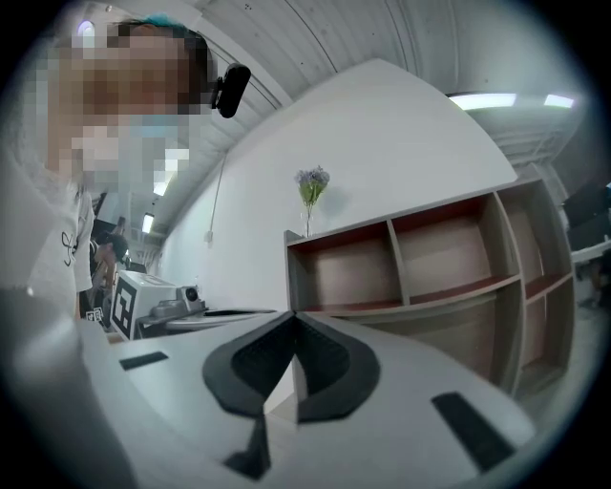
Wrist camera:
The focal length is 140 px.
<question>Give me the depth of pixel [271, 304]. Answer in centimeters.</question>
<answer>around 64.9 cm</answer>
<question>Estimate, in the real 3D scene, the distance from pixel [178, 249] to pixel [317, 244]. Answer in centimeters.</question>
<answer>around 241.1 cm</answer>
<question>Which one's further back, pixel [221, 195] or pixel [332, 151]?</question>
<answer>pixel [221, 195]</answer>
<question>Pixel [332, 151] and pixel [271, 304]: distance (centimeters)?</question>
<answer>around 81.3 cm</answer>
<question>From the camera, how far is pixel [317, 244] (centimeters)?</question>
<answer>around 45.7 cm</answer>
<question>Give me the depth of pixel [354, 306]. Answer in centimeters.</question>
<answer>around 39.2 cm</answer>
